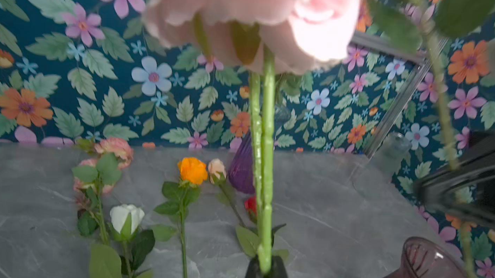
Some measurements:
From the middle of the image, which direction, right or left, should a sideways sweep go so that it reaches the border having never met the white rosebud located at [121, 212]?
Right
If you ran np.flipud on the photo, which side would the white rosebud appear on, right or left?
Left
